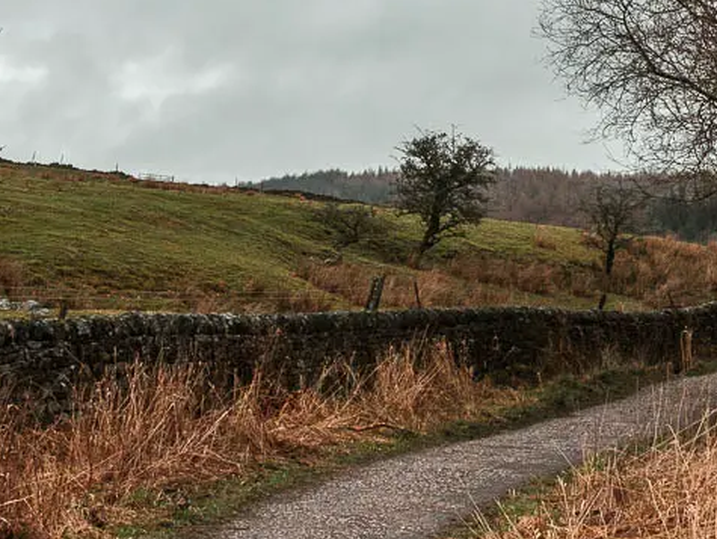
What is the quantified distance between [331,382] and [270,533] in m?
6.10

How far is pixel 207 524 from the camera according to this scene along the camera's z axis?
28.7ft

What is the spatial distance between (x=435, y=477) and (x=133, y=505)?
9.80ft

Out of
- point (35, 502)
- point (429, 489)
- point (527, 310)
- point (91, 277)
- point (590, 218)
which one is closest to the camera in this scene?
point (35, 502)

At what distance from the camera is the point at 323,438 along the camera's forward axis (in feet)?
39.8

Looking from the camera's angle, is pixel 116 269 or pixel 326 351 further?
pixel 116 269

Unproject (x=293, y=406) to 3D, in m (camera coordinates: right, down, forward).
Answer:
(-0.70, 1.52, 13.27)

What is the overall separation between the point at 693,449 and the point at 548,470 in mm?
2966

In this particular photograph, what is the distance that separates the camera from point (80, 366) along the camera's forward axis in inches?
459

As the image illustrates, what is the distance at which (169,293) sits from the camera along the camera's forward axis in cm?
2840

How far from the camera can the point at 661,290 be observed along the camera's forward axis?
1580 inches

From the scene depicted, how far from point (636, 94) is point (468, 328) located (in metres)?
4.29

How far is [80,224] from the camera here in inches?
1380

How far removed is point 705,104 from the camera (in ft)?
51.4

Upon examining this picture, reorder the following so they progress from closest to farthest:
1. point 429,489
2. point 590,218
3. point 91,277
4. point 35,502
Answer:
point 35,502, point 429,489, point 91,277, point 590,218

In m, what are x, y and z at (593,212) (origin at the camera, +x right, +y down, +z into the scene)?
(8.87, -2.15, 43.68)

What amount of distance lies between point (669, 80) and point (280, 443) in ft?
27.1

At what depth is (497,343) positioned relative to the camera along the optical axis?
18061 mm

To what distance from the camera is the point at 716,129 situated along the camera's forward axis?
15576mm

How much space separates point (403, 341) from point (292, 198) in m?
39.8

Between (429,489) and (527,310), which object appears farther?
(527,310)

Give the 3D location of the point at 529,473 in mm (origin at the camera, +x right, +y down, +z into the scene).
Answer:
(1600, 1903, 11010)

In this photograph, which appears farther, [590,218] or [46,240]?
[590,218]
